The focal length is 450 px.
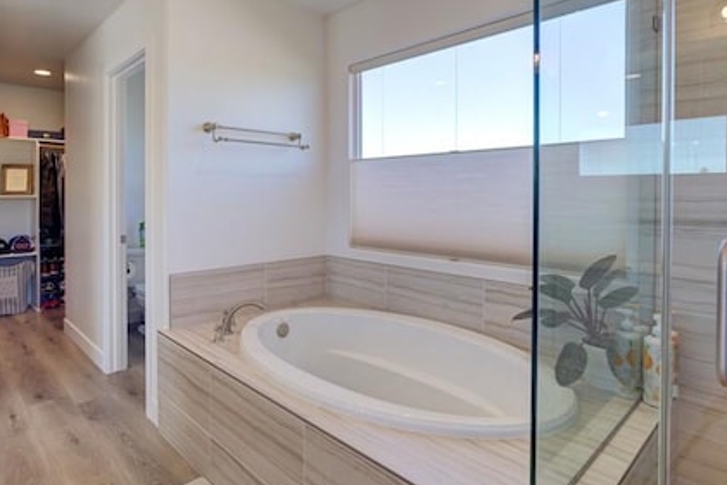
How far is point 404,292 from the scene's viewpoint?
2.66 meters

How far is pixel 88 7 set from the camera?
254cm

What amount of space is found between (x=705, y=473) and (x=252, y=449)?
1630 mm

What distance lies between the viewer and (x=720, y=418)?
6.11ft

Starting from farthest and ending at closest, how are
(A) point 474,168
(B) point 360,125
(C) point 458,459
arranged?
(B) point 360,125 → (A) point 474,168 → (C) point 458,459

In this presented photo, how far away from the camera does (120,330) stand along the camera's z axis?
2.90 m

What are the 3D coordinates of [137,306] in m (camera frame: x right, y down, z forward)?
(-2.07, 0.58, 3.90)

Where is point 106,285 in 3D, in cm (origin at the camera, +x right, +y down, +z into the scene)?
(-174, 29, 284)

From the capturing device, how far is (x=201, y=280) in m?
2.36

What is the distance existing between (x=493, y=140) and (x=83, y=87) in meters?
2.98

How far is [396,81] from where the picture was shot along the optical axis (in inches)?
106

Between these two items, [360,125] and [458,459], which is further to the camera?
[360,125]

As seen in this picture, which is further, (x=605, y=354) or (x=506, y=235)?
(x=506, y=235)

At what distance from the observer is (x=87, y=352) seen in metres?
3.15

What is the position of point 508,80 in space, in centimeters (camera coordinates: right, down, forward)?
(68, -79, 223)

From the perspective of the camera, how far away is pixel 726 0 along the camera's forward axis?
1.71m

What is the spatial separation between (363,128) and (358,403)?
6.04 ft

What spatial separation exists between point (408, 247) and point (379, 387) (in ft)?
2.59

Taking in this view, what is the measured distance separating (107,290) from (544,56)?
9.30ft

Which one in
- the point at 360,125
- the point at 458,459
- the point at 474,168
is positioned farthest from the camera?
the point at 360,125

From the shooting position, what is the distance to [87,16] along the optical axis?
2.66 metres

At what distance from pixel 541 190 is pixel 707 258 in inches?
40.6

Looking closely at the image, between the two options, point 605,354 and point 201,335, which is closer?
point 605,354
